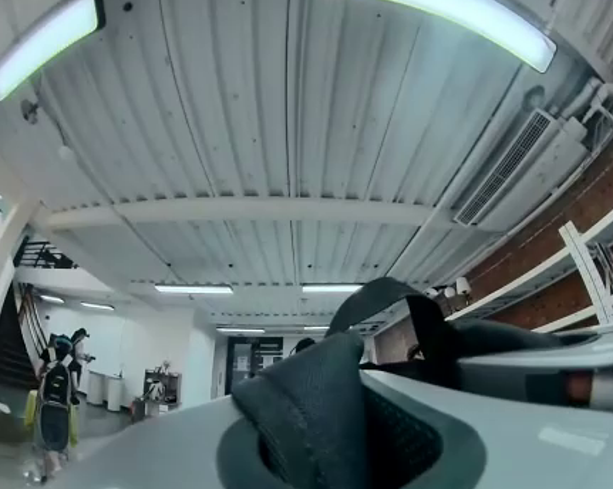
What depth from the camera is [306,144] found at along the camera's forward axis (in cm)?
167.0

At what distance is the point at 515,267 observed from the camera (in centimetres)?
178.2

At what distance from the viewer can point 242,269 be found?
11.278ft

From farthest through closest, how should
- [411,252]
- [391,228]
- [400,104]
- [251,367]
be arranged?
[251,367]
[411,252]
[391,228]
[400,104]

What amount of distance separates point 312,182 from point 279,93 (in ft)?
2.750

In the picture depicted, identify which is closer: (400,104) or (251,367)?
(400,104)

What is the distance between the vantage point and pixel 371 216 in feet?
6.761

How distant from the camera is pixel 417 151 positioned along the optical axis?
1615mm

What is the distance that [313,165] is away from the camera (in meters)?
1.840

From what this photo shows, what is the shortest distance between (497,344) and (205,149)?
6.805 feet

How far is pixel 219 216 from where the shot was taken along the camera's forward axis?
2.082m

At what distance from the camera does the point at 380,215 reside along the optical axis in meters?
2.056

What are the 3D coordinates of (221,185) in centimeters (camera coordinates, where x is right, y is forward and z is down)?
(-82.8, 204.1, -57.3)

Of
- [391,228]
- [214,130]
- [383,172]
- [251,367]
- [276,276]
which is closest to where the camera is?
[214,130]

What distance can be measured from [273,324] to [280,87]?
15.786 feet

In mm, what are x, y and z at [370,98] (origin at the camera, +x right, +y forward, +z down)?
(413, 1321, -1033)

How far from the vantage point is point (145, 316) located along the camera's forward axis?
4442mm

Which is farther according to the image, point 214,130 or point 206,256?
point 206,256

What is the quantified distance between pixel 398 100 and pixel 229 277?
11.475 feet

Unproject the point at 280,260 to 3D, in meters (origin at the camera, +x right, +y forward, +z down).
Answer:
(-0.384, 3.209, 0.241)

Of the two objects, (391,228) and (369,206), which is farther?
(391,228)

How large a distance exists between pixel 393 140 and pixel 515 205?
4.605 feet

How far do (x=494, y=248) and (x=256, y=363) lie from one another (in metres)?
5.266
